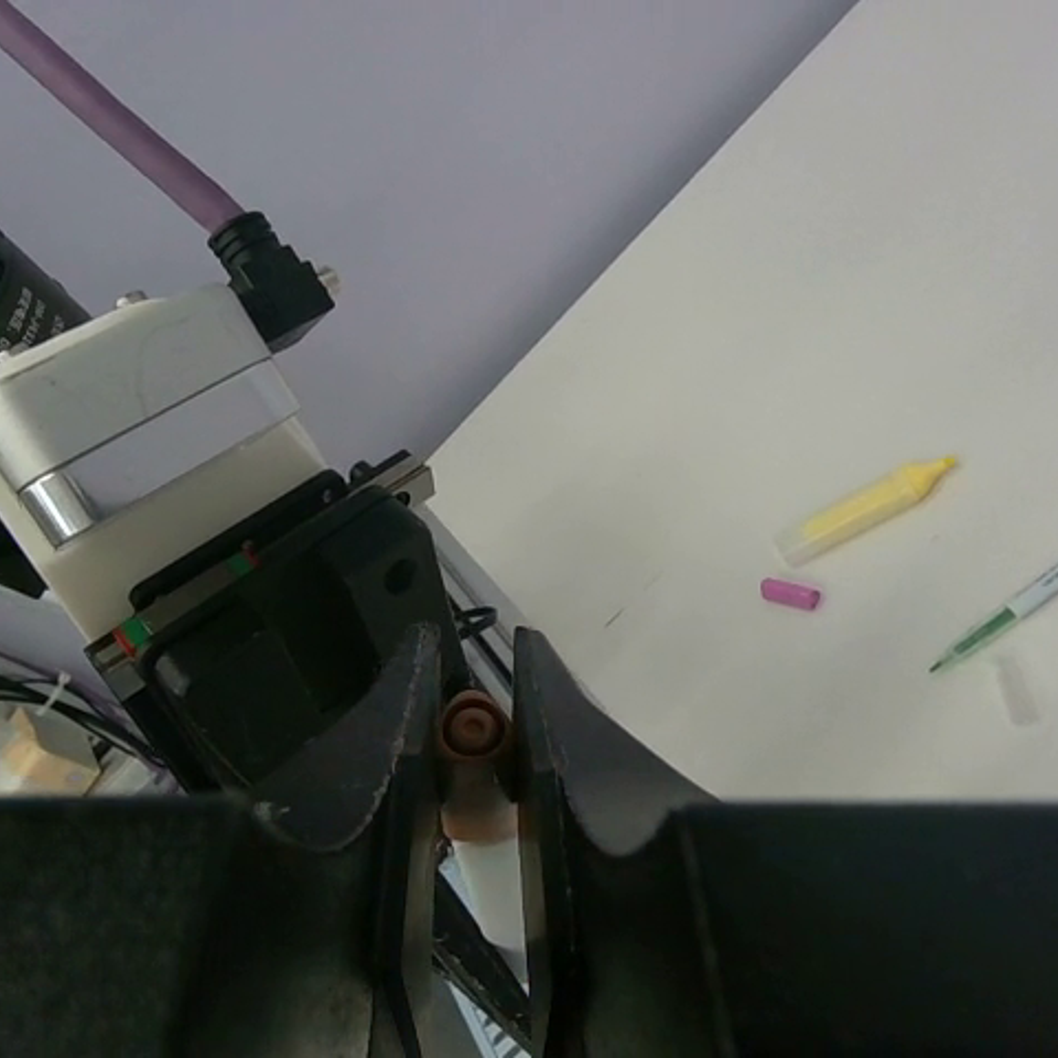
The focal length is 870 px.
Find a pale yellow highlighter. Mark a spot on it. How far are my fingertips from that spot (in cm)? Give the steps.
Where the fingertips would meet: pixel (476, 651), depth ≈ 14.9 cm
Pale yellow highlighter: pixel (911, 483), depth ≈ 46.6 cm
Ahead = object depth − fingertip depth = 46.6 − 14.9 = 31.7 cm
Right of the fingertips ≈ 23.2 cm
Down from the fingertips ≈ -4.9 cm
Distance = √(ahead² + right² + down²) = √(31.7² + 23.2² + (-4.9)²) = 39.6 cm
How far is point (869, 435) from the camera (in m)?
0.507
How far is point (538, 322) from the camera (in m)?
0.792
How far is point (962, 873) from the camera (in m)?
0.032
